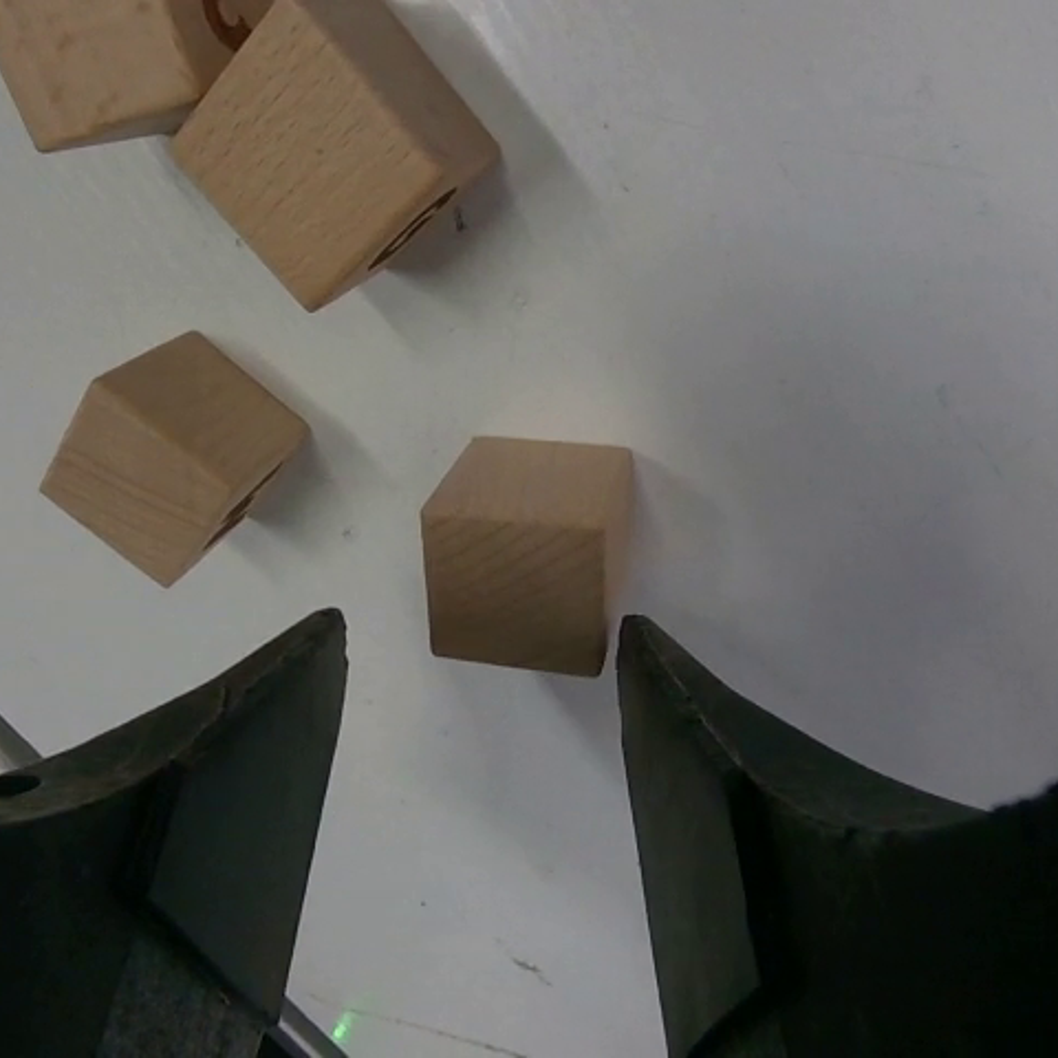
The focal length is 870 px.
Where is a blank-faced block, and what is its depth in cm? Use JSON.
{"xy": [331, 137], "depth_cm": 11.3}
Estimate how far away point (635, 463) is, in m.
0.156
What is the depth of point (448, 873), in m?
0.225
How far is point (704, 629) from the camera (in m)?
0.169
